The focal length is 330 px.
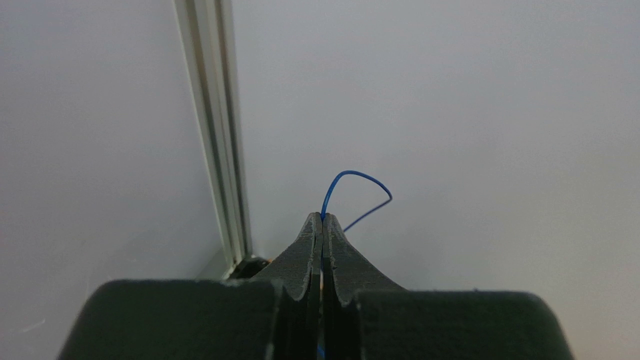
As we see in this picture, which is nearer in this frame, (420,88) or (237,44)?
(420,88)

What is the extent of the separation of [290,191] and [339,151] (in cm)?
10.0

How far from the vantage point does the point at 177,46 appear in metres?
0.296

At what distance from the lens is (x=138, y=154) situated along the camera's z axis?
29.8 centimetres

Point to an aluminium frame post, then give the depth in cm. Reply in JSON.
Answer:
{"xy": [217, 135], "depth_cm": 36.2}

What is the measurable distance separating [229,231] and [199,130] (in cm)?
17.6

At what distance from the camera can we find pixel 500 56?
20.7 centimetres

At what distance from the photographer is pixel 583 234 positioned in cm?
25.8

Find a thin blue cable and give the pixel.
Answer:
(347, 172)

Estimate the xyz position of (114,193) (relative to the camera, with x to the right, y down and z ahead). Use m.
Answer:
(-0.188, 0.010, 0.287)

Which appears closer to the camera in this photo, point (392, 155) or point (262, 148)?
point (392, 155)

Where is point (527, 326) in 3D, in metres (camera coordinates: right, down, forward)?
(0.019, 0.013, 0.030)

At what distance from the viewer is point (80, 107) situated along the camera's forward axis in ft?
0.771

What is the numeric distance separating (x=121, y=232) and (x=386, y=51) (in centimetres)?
28.7

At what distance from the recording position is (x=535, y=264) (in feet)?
0.981

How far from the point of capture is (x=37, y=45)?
0.651 feet

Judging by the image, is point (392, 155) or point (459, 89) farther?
point (392, 155)

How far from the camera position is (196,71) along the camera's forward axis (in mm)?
310

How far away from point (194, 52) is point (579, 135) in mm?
315
